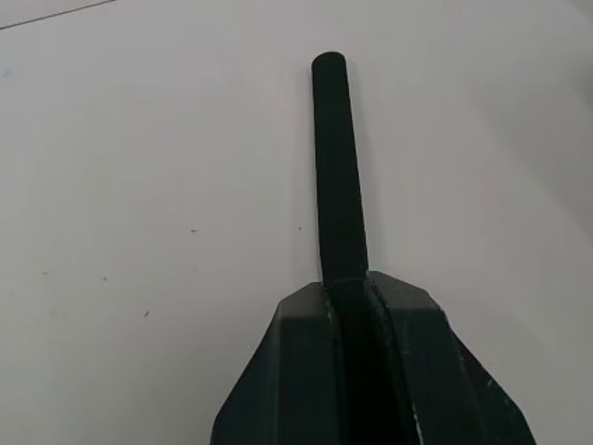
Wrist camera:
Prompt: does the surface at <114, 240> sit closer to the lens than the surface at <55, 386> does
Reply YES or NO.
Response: NO

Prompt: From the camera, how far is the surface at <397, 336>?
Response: 7 cm

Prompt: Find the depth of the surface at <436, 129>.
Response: 13 cm

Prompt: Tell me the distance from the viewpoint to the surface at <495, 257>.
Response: 11 cm

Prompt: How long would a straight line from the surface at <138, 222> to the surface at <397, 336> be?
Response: 8 cm

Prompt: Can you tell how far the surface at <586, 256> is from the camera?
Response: 11 cm

